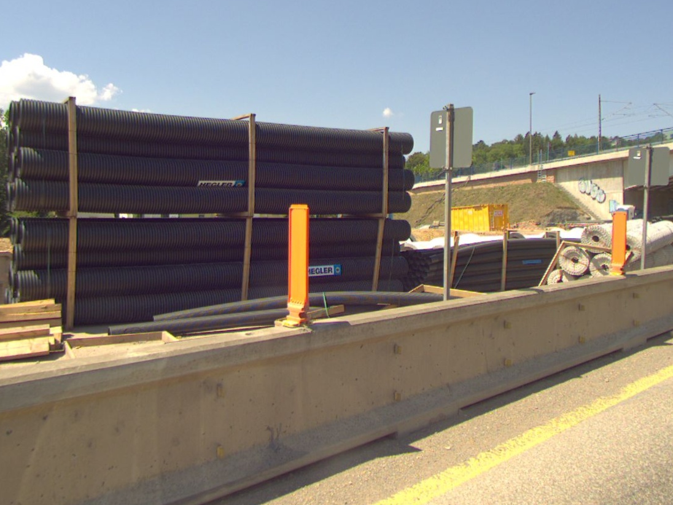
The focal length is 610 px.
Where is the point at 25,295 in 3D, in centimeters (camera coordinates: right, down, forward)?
(-369, 50, 690)

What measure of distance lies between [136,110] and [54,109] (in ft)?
3.31

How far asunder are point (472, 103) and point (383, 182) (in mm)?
4472

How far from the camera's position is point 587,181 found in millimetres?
66261

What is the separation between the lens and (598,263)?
10.9 metres

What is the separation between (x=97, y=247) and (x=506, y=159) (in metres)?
73.9

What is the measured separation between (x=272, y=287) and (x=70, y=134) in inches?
138

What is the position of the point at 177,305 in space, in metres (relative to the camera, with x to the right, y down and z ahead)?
(-2.13, 0.68, 8.02)

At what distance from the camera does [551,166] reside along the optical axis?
70.5 metres

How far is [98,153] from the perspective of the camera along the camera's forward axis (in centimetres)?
718

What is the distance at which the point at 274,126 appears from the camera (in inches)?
337

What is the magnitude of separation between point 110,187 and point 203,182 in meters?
1.30

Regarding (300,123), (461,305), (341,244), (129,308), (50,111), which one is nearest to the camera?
(50,111)

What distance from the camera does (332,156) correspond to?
9.42m

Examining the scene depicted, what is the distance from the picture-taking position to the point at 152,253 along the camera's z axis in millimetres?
7921

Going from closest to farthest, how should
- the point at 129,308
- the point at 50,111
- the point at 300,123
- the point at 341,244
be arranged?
the point at 50,111 < the point at 129,308 < the point at 300,123 < the point at 341,244

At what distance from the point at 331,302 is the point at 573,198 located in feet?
202

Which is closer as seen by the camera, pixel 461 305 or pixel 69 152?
pixel 69 152

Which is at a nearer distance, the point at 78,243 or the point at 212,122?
the point at 78,243

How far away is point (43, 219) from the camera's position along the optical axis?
724 cm

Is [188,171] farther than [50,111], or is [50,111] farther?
[188,171]

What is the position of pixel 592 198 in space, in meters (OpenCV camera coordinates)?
(25.81, -5.48, 65.88)

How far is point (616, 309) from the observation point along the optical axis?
714 centimetres
